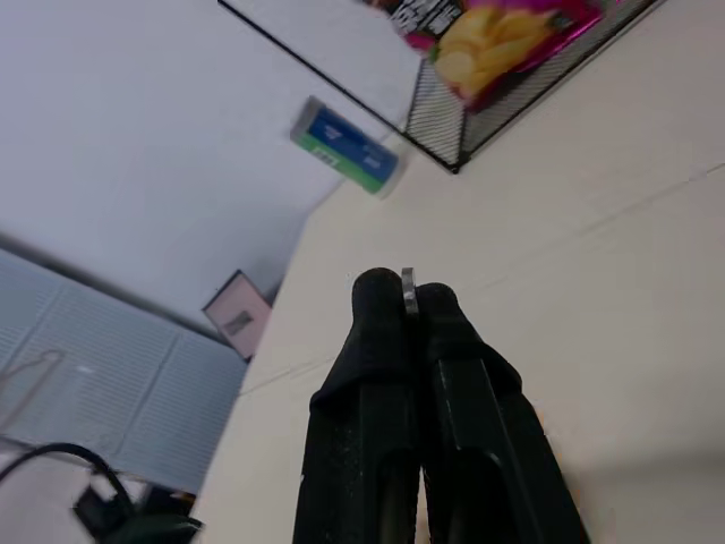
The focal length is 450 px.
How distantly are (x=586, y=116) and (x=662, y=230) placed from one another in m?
0.136

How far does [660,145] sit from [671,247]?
0.244 feet

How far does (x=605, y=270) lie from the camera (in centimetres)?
24.3

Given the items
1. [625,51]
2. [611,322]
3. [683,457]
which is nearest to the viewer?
[683,457]

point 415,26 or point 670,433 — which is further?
point 415,26

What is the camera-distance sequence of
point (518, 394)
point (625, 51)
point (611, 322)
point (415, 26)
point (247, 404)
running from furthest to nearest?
point (247, 404) > point (415, 26) > point (625, 51) > point (611, 322) > point (518, 394)

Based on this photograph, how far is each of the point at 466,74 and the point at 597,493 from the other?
361 millimetres

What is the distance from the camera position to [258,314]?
1.156m

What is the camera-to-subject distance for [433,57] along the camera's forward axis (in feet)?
1.363

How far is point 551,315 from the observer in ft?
0.848

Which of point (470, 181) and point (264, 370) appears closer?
point (470, 181)

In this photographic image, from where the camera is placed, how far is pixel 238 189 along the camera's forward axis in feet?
3.079

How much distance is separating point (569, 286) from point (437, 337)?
0.704 ft

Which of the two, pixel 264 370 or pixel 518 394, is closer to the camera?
pixel 518 394

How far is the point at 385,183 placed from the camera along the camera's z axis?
0.594 meters

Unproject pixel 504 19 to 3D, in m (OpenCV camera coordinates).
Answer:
(0.121, -0.210, 0.371)

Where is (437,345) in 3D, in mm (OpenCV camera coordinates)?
(13, 12, 72)

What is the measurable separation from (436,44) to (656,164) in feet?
0.756

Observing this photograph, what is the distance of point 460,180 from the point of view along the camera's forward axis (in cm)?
44.3

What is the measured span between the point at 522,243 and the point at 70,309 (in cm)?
144.1

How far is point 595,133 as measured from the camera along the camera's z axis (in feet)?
1.013

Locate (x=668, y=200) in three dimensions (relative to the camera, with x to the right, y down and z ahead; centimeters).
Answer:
(16.2, -3.8, 23.3)

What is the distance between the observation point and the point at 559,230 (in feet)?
0.950
